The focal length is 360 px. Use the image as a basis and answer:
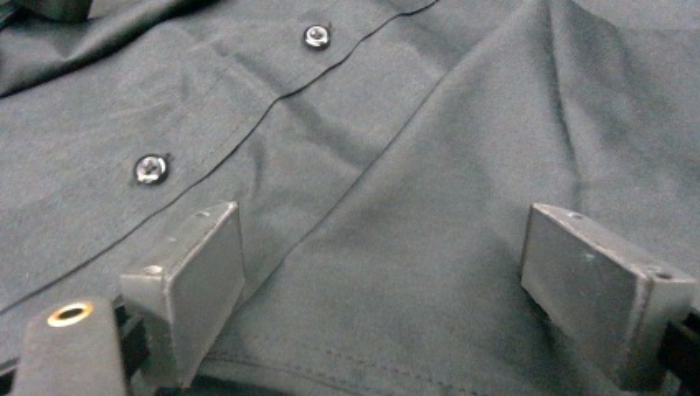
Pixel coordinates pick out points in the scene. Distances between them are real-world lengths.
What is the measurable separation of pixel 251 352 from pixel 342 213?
4.5 cm

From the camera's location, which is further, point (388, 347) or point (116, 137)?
point (116, 137)

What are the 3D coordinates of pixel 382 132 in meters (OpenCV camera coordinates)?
(0.011, -0.022, 0.121)

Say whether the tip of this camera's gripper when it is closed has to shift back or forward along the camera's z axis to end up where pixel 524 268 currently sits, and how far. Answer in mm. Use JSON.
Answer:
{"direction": "back", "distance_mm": 26}

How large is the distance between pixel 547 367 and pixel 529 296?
0.054 feet

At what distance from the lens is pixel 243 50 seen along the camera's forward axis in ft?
0.447

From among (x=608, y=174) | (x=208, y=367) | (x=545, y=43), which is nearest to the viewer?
(x=208, y=367)

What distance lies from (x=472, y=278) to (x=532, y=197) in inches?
1.16

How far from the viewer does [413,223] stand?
0.106m

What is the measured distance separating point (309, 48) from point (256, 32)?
24 millimetres

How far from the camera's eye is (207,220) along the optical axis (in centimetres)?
7.3

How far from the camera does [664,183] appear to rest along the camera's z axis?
117 millimetres

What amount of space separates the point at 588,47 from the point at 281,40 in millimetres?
122

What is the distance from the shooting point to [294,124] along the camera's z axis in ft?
0.395

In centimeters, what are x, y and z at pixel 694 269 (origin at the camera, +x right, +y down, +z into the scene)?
(9.5, 2.0, 9.8)

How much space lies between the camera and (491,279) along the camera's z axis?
0.095 meters

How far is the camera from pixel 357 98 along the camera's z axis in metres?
0.126

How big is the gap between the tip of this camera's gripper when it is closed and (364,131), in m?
0.030

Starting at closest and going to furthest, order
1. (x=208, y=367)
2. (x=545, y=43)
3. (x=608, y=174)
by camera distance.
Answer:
(x=208, y=367), (x=608, y=174), (x=545, y=43)

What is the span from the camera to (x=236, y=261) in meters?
0.080

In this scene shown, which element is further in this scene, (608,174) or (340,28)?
(340,28)

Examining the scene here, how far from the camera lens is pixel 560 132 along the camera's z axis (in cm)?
12.2

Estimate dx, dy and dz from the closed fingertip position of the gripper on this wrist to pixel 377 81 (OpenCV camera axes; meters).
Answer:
(0.001, -0.048, 0.017)

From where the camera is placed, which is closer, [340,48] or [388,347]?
[388,347]

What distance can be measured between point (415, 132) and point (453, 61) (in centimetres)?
3.8

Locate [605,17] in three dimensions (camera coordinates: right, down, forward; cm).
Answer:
(11.1, -7.8, 15.4)

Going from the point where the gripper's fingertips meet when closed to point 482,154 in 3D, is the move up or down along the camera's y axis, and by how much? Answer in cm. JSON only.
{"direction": "up", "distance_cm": 2.1}
